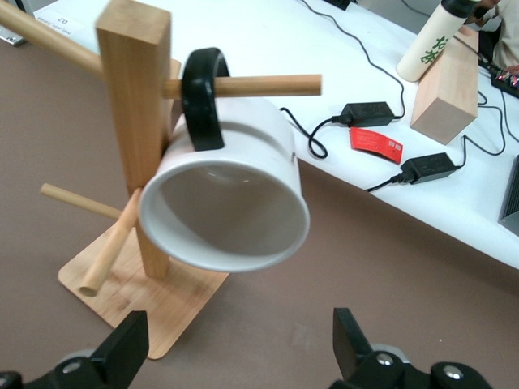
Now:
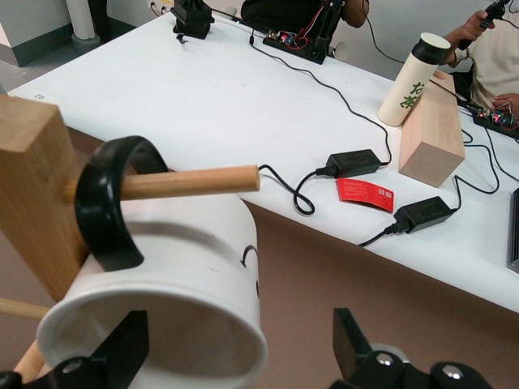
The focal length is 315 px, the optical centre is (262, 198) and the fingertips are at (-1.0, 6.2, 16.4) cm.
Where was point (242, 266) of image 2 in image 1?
[292, 164]
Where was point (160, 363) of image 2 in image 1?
[215, 242]
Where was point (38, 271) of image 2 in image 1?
[126, 157]
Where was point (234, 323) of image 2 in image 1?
[291, 200]
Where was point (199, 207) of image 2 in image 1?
[258, 114]
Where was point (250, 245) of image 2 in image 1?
[295, 153]
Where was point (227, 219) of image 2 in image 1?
[278, 127]
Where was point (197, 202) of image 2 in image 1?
[257, 111]
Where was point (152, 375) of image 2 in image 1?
[209, 250]
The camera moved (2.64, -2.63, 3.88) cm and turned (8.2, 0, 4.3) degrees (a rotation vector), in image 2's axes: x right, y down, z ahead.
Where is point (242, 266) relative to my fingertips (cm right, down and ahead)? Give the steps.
In image 1: (292, 164)
Lens distortion: small
Without the rotation = (292, 164) rotated by (-8.2, 0, -4.3) degrees = (291, 207)
Parallax in y = 207 - 266 = -59 px
Pixels from centre = 207 - 198 = 9 px
Depth = (focal length * move down - pixels from centre * move ahead) / parallax = (315 * (-2.63) - 9 * 3.88) / (-59) = (-828.45 - 34.92) / (-59) = -863.37 / (-59) = 14.6 cm
Right of the camera = (x - centre x) * depth / focal length = (242 - 262) * 14.6 / 315 = -0.9 cm
Down from the camera = (y - centre y) * depth / focal length = (266 - 198) * 14.6 / 315 = 3.2 cm
From the fingertips = (right, down, depth) - fingertips = (-0.9, 3.2, 14.6) - (-1.0, 6.2, 16.4) = (0.1, -3.0, -1.8) cm
Between the fingers? no
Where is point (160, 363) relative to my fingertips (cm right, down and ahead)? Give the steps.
In image 1: (215, 242)
Lens distortion: small
Without the rotation = (215, 242) rotated by (-8.2, 0, -4.3) degrees = (219, 293)
Parallax in y = 293 - 363 = -70 px
Pixels from centre = 293 - 198 = 95 px
Depth = (focal length * move down - pixels from centre * move ahead) / parallax = (315 * (-2.63) - 95 * 3.88) / (-70) = (-828.45 - 368.6) / (-70) = -1197.05 / (-70) = 17.1 cm
Right of the camera = (x - centre x) * depth / focal length = (160 - 262) * 17.1 / 315 = -5.5 cm
Down from the camera = (y - centre y) * depth / focal length = (363 - 198) * 17.1 / 315 = 9.0 cm
From the fingertips = (right, down, depth) - fingertips = (-5.5, 9.0, 17.1) - (-1.0, 6.2, 16.4) = (-4.5, 2.8, 0.7) cm
Between the fingers? no
